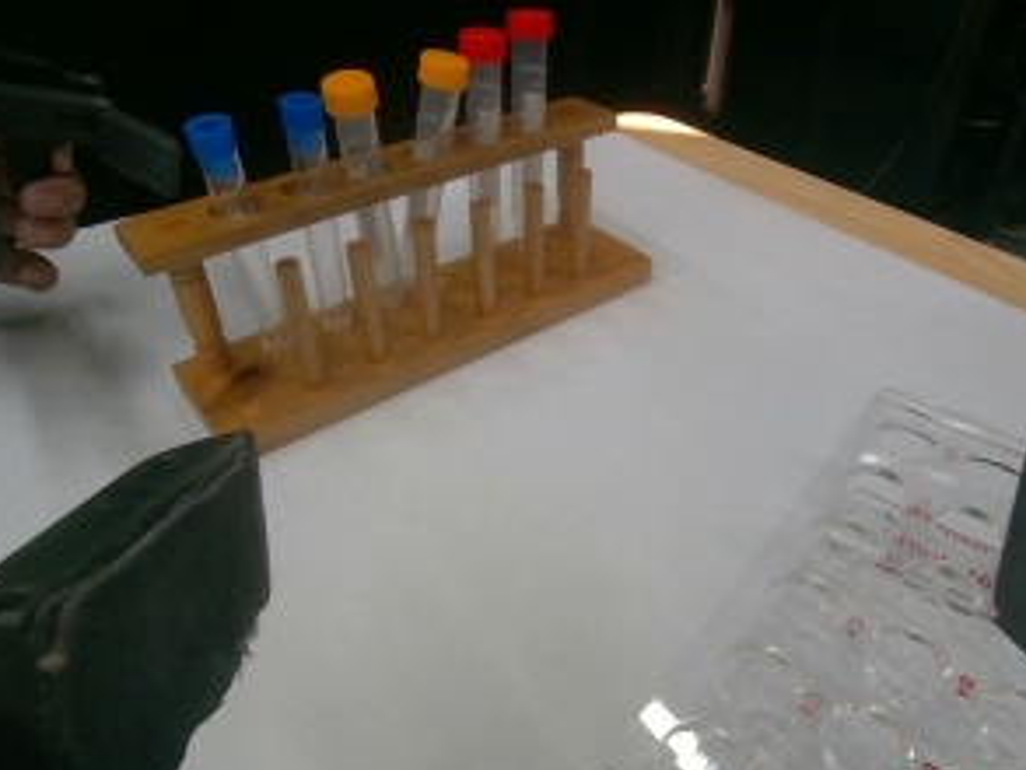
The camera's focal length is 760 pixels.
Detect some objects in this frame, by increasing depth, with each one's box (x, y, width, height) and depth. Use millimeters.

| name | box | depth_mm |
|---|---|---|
| test tube | [277, 91, 73, 238] | 294 |
| test tube | [322, 70, 84, 238] | 302 |
| test tube | [399, 49, 70, 217] | 326 |
| test tube | [459, 28, 49, 214] | 334 |
| test tube | [508, 7, 45, 227] | 354 |
| wooden test tube rack | [116, 98, 535, 354] | 389 |

